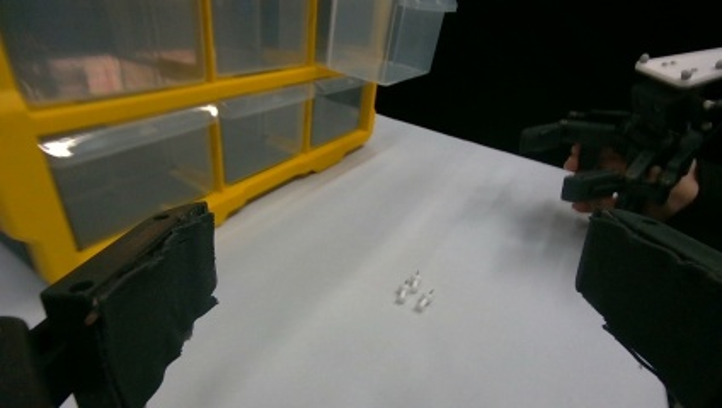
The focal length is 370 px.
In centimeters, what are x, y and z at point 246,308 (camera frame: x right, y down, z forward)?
(-7.9, 7.2, 25.5)

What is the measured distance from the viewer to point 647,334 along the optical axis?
0.238 feet

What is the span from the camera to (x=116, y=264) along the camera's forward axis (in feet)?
0.21

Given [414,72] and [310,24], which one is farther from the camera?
[414,72]

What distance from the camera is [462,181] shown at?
470 mm

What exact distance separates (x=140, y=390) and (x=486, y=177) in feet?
1.55

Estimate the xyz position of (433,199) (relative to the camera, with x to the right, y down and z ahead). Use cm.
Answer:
(8.2, -0.5, 41.9)

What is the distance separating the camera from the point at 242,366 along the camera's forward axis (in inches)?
8.59

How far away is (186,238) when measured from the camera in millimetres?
80

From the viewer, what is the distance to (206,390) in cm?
20.3

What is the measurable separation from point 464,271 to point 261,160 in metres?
0.22

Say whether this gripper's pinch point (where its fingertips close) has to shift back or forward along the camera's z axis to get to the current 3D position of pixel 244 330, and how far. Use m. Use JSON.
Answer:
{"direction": "forward", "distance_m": 0.128}

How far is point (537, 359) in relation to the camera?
251mm

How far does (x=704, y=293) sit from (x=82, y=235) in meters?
0.30

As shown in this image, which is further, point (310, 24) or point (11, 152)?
point (310, 24)

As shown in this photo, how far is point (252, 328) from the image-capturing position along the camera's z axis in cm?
24.1

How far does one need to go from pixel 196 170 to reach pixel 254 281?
104 mm

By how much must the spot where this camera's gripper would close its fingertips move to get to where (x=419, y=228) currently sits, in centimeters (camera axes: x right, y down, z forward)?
(4.8, 2.2, 25.6)

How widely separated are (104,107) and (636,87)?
410mm

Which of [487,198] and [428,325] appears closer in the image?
[428,325]

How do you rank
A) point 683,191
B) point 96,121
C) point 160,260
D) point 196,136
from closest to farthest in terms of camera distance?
point 160,260 → point 96,121 → point 196,136 → point 683,191

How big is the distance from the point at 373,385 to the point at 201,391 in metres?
0.10

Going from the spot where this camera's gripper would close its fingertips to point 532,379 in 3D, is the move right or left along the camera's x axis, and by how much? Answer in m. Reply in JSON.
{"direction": "right", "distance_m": 0.100}

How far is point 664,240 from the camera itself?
71mm

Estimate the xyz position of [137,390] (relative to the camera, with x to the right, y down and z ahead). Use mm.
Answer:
(-39, 33, 64)

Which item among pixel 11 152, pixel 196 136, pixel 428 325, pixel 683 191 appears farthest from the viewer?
pixel 683 191

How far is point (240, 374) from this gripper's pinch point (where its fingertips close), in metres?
0.16
